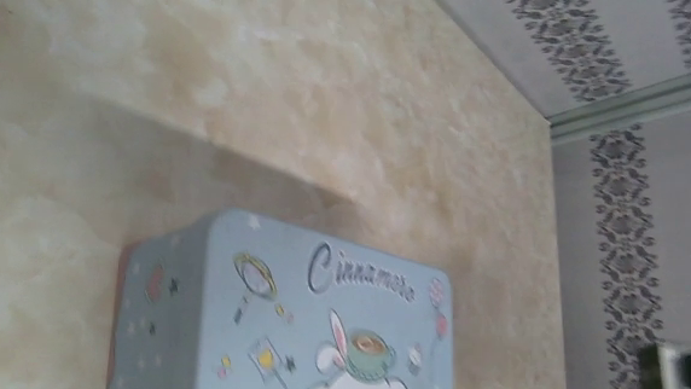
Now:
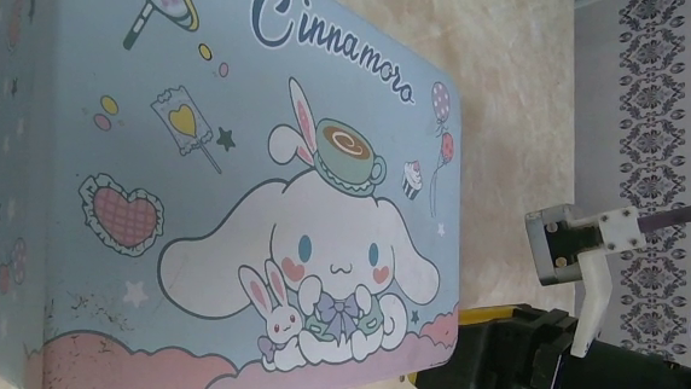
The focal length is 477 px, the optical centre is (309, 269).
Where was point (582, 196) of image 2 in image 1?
[569, 310]
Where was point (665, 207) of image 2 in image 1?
[644, 323]
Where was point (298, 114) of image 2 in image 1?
[335, 333]
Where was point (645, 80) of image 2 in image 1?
[618, 210]
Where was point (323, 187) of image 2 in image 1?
[351, 381]
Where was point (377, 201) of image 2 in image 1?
[389, 381]
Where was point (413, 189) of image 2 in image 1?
[415, 365]
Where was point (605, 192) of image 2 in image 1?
[590, 307]
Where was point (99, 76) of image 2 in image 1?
[221, 344]
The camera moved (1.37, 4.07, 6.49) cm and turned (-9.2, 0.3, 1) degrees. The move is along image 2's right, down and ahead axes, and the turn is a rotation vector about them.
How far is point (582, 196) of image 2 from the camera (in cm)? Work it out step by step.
Same point in image 1: (569, 310)
Lens distortion: small
Corrected for the turn = (569, 310) rotated by (9.2, -0.3, -1) degrees = (566, 229)
Disparity in y = 229 - 196 = 33 px
Pixels from centre = 229 - 269 = -40 px
Depth = (focal length * move down - pixels from centre * move ahead) / disparity = (477 * 4.07 - (-40) * 6.49) / 33 = (1941.39 - (-259.6)) / 33 = 2200.99 / 33 = 66.7 cm
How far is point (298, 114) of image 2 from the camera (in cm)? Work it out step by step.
Same point in image 1: (335, 333)
Lens distortion: small
Corrected for the turn = (335, 333) rotated by (9.2, -0.3, -1) degrees = (333, 256)
Disparity in y = 256 - 114 = 142 px
Pixels from centre = 256 - 269 = -13 px
Depth = (focal length * move down - pixels from centre * move ahead) / disparity = (477 * 4.07 - (-13) * 6.49) / 142 = (1941.39 - (-84.37)) / 142 = 2025.76 / 142 = 14.3 cm
